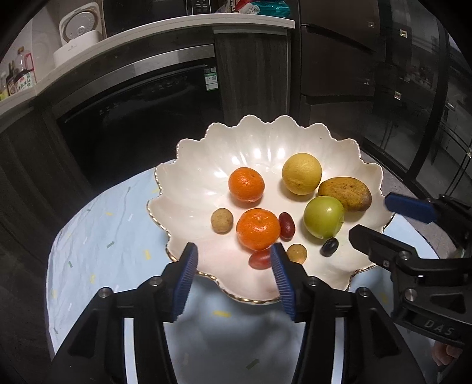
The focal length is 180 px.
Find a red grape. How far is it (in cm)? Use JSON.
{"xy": [259, 260], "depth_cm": 17.3}
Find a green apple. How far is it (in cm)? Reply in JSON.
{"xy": [323, 217], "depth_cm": 16.8}
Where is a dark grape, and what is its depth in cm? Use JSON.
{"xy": [330, 246], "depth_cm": 16.9}
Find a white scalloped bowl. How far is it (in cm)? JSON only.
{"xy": [191, 183], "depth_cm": 24.2}
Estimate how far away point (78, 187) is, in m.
0.505
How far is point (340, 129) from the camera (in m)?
0.835
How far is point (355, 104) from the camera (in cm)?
74.9
